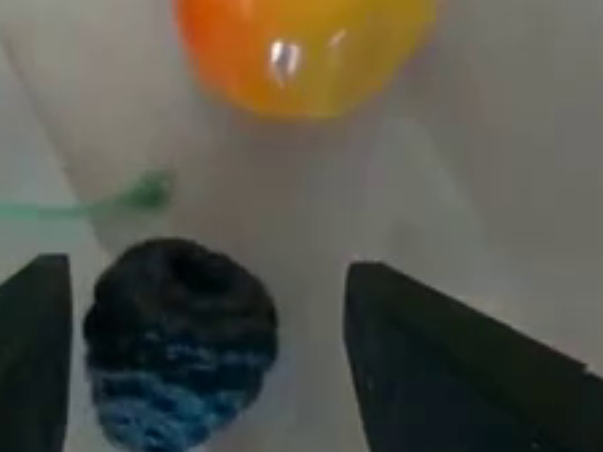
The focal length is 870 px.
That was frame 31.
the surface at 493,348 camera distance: 86 millimetres
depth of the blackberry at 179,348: 100 millimetres
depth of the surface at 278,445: 118 millimetres
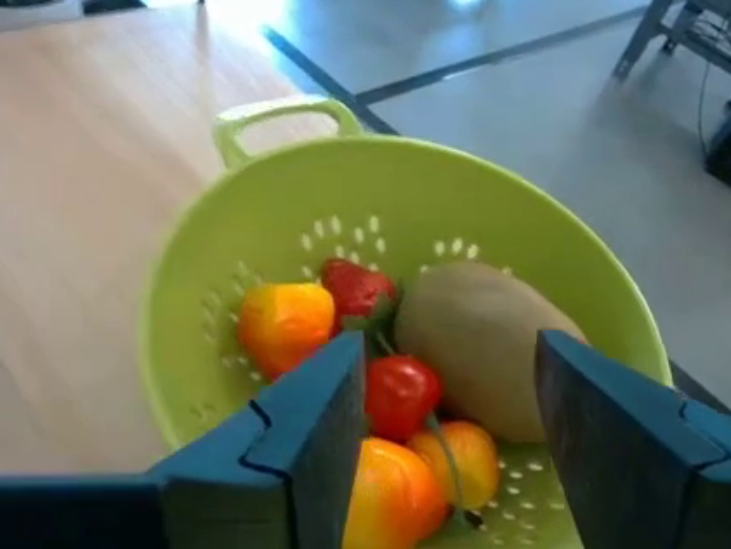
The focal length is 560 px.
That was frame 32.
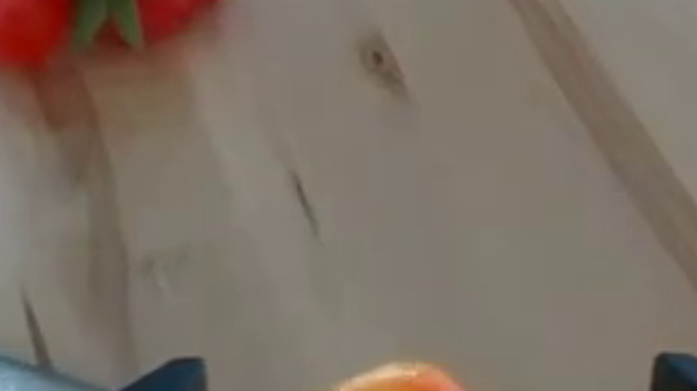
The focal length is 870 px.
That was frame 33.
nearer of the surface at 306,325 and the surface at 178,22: The surface at 306,325
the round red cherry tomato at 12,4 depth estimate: 174 millimetres
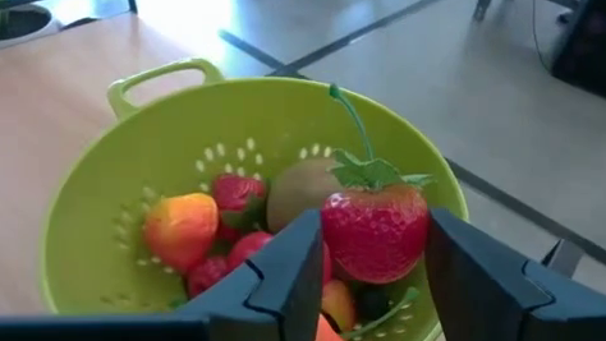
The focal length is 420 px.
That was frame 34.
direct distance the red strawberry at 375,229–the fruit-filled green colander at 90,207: 117 millimetres
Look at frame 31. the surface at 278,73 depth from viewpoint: 98 millimetres
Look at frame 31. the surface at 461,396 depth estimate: 81 millimetres
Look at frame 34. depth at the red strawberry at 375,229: 100 millimetres
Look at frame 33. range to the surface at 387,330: 160 millimetres
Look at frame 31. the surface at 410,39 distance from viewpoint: 102 millimetres
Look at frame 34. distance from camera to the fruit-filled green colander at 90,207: 164 millimetres
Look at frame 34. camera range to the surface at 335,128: 213 millimetres
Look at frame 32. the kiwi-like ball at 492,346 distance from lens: 168 millimetres
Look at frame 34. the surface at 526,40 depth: 2524 millimetres
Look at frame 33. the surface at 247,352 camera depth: 157 millimetres
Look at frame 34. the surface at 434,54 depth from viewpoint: 2340 millimetres
